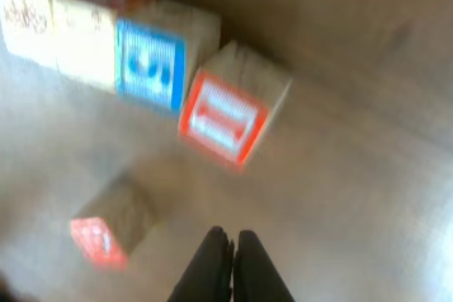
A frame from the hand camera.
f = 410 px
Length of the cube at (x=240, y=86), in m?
approximately 0.04m
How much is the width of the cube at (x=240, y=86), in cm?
approximately 3cm
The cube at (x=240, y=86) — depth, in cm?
approximately 15cm
